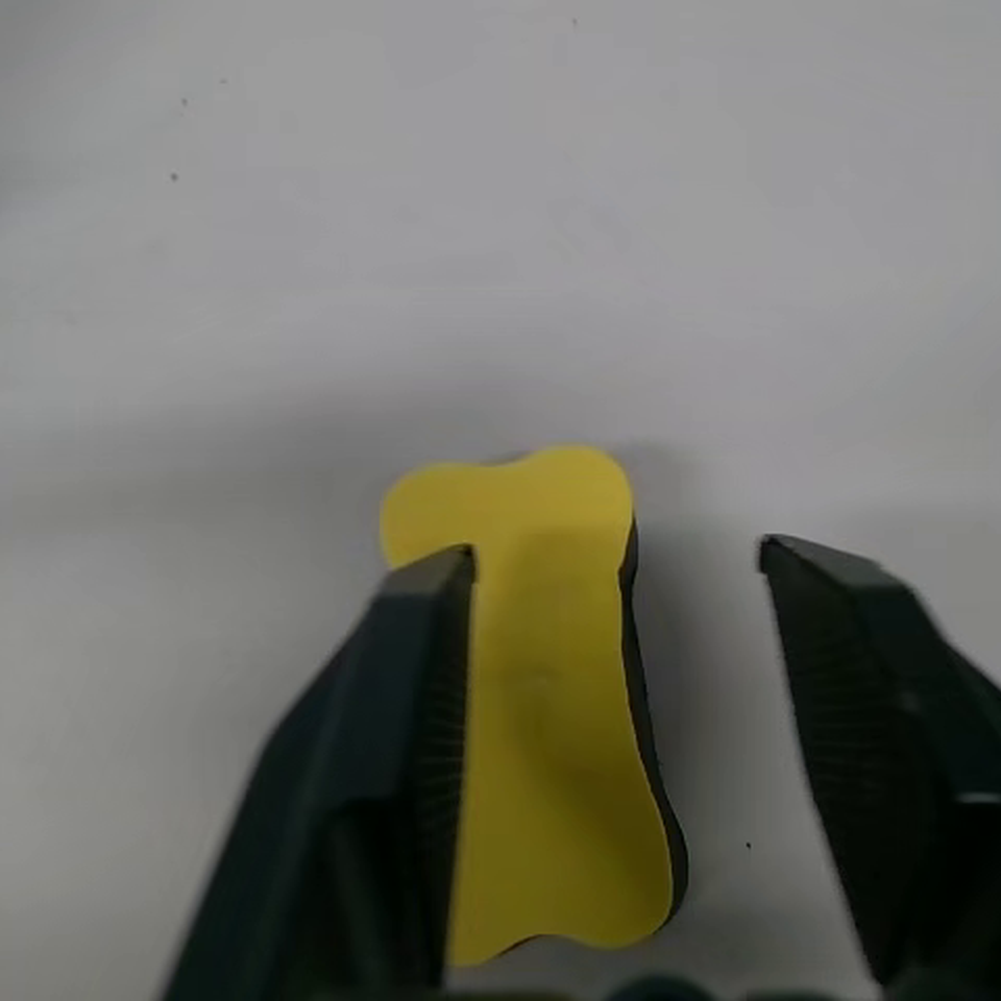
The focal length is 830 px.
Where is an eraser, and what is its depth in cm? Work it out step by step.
Location: (536, 710)
Endpoints: (500, 463), (563, 936)
Span in the image = sqrt((563 - 500)**2 + (936 - 463)**2) = 477 px
True span ~ 6.3 cm
Depth = focal length * true span / span in the image = 830 * 6.3 / 477 = 11.0 cm
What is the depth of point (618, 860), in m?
0.100
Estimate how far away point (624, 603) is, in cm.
11.7
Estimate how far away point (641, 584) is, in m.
0.129
